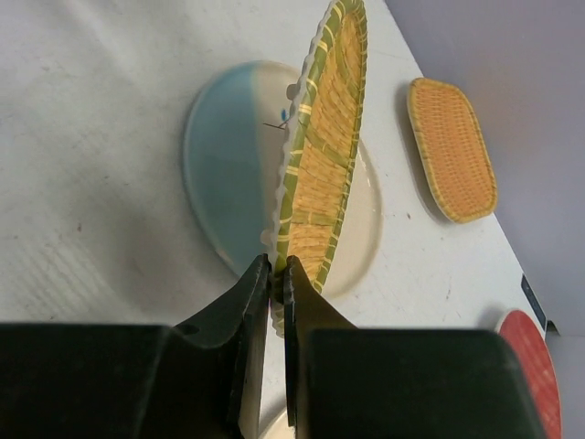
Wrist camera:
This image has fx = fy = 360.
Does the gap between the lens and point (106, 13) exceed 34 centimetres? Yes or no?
no

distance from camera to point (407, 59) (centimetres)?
approximately 50.5 centimetres

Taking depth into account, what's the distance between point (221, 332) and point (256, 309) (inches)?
approximately 0.8 inches

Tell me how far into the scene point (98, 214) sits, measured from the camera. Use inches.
approximately 8.0 inches

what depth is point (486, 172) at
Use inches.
approximately 21.5 inches

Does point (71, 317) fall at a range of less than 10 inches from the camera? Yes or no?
yes

